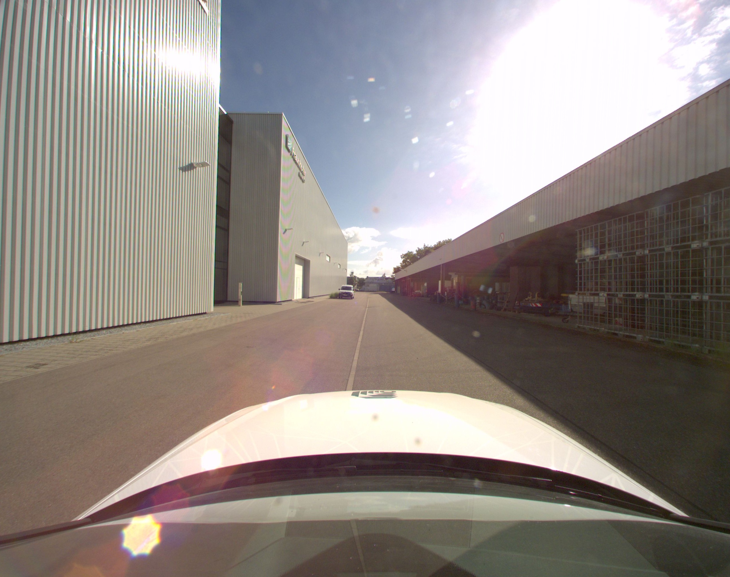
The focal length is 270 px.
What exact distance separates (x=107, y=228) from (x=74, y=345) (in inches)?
128

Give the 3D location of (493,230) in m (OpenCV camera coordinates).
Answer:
(7.33, -3.31, 16.19)

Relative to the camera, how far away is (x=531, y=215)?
12402 mm

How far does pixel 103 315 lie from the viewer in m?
7.25

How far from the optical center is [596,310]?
8774 millimetres

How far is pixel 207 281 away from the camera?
11.8 metres

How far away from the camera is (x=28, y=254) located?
18.5 feet

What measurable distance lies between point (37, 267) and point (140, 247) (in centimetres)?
265

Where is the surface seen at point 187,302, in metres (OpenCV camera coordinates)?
(-7.06, 0.61, 10.59)

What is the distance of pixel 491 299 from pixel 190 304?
707 inches

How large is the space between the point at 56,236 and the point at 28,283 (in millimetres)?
1153

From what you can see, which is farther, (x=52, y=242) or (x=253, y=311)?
(x=253, y=311)

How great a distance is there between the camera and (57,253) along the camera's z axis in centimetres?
614

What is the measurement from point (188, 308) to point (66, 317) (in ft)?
14.0

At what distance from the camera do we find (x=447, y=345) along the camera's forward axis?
705 centimetres

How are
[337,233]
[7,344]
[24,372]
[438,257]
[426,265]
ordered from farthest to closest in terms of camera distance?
1. [337,233]
2. [426,265]
3. [438,257]
4. [7,344]
5. [24,372]

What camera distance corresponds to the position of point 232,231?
20808 mm

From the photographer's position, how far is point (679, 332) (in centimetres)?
747

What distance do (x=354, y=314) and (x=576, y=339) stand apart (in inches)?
401

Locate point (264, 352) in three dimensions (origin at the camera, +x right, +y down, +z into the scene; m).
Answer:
(-2.35, 1.45, 6.09)

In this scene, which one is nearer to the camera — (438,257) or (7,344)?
(7,344)

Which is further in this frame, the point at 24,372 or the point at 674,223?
the point at 674,223

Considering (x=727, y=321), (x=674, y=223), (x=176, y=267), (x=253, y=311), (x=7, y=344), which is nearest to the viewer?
(x=7, y=344)
